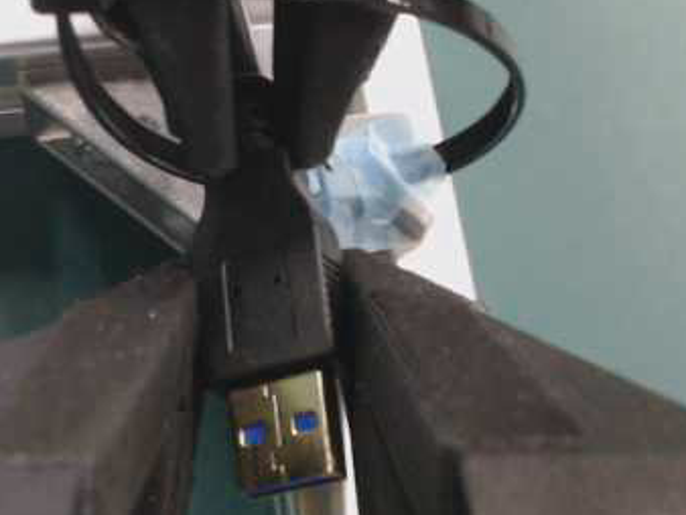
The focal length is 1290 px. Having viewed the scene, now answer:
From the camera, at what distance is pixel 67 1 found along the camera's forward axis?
117 millimetres

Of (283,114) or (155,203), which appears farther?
(155,203)

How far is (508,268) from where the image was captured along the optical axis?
0.208m

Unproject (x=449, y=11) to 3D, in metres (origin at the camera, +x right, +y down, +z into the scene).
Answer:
(0.011, -0.025, 0.134)

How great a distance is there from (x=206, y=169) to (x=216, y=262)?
0.012 m

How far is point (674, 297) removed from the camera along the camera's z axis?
0.687 ft

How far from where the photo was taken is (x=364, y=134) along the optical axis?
6.85 inches

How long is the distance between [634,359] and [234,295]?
40mm

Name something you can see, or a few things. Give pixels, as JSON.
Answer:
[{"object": "thin black wire", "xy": [266, 292]}]

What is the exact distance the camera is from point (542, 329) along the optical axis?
0.447ft

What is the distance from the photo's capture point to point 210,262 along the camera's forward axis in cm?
13.6

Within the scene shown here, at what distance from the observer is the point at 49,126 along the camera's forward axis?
189mm

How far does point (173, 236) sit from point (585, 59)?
0.079 meters

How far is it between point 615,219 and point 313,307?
0.314 feet

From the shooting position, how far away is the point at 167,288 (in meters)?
0.123

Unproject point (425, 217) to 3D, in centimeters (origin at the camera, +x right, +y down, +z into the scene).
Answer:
(1.1, -0.5, 17.0)

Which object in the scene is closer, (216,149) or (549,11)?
(216,149)
